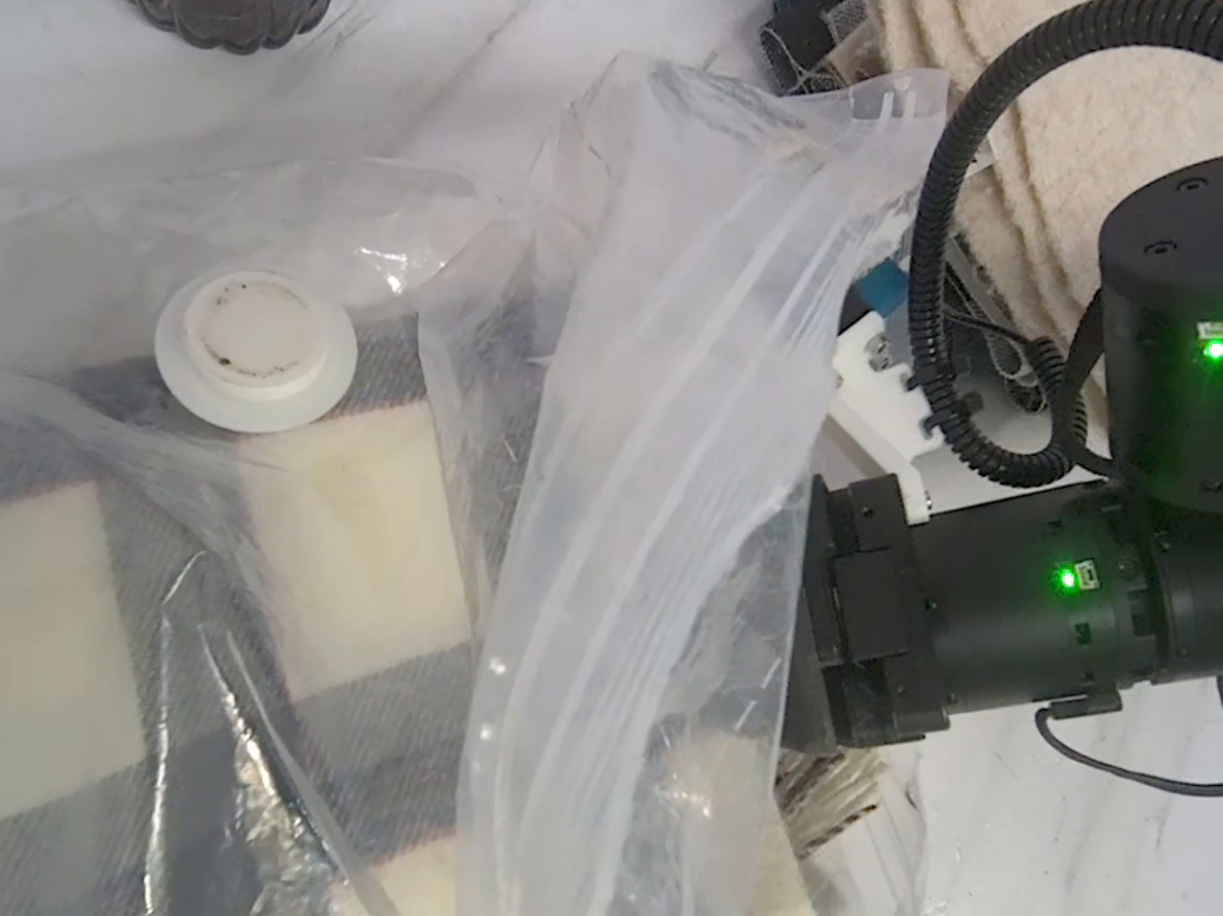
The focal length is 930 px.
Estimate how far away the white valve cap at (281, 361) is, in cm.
31.3
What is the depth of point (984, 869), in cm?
38.2
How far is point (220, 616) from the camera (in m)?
0.316
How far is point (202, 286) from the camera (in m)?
0.327
